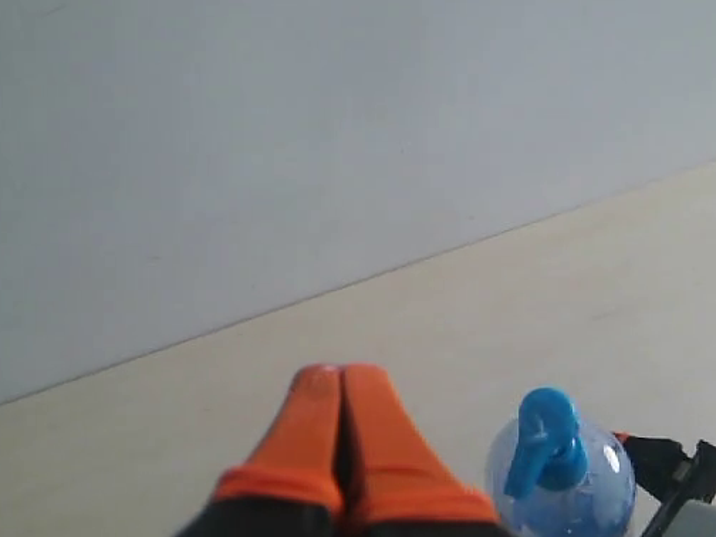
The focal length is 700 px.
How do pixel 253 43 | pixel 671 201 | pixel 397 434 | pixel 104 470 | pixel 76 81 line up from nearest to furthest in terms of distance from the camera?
pixel 397 434, pixel 76 81, pixel 253 43, pixel 104 470, pixel 671 201

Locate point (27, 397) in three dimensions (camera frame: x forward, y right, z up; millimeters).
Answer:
(639, -300, -116)

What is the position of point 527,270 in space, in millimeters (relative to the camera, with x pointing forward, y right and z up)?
(762, 183, -2)

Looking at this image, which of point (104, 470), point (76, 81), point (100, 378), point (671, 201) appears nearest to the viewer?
point (76, 81)

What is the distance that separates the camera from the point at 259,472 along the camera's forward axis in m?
0.083

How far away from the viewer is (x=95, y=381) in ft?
2.144

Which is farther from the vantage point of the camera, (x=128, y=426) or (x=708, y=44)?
(x=708, y=44)

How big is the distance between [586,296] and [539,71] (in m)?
0.245

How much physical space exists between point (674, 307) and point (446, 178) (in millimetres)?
275

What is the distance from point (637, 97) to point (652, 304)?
0.699 ft

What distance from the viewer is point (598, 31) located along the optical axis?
62.5cm

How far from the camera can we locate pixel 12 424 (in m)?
0.623

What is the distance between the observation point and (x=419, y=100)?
0.588 m

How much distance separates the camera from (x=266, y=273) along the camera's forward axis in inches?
26.03

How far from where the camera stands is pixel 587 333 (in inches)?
27.87

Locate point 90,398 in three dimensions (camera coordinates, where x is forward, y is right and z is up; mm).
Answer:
(641, -244, -118)

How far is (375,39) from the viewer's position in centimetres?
52.4

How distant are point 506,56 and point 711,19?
0.777 ft

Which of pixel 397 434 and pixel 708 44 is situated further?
pixel 708 44

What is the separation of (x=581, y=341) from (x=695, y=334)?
0.378ft

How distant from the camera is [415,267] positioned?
0.759 m

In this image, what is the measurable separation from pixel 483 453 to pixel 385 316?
16.7 centimetres
